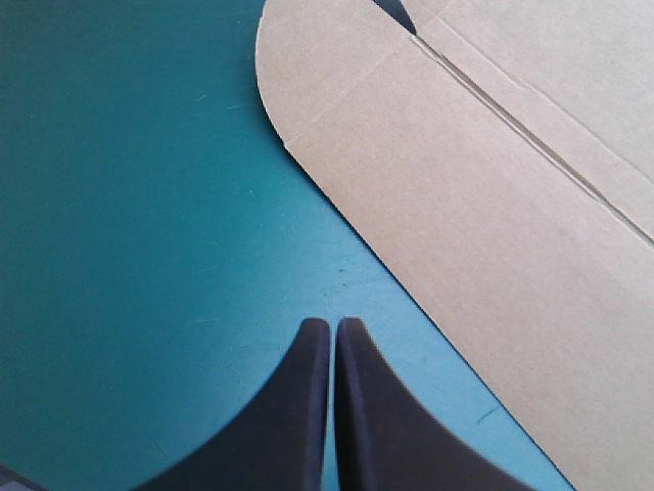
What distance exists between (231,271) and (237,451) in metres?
0.203

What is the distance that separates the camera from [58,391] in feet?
0.796

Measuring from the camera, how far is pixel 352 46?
328 millimetres

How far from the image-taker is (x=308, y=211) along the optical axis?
0.282 m

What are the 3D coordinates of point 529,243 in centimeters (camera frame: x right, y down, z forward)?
(10.6, 1.2, 26.3)

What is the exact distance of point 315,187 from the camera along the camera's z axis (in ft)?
0.945

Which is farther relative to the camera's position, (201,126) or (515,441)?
(201,126)

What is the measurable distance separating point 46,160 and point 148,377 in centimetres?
15.0

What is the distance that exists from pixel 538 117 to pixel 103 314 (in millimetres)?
265

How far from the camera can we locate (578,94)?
307 mm

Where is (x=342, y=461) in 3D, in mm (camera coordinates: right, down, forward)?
(3, 43, 91)

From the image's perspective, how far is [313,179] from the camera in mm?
284

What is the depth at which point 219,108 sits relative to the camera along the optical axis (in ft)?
1.036

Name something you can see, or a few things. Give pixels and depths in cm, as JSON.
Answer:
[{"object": "lid", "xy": [491, 205], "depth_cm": 27.4}]

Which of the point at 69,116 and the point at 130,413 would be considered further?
the point at 69,116

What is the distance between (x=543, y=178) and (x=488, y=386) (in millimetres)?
118

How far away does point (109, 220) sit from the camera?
28.3 centimetres

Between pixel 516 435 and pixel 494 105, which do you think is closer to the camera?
pixel 516 435
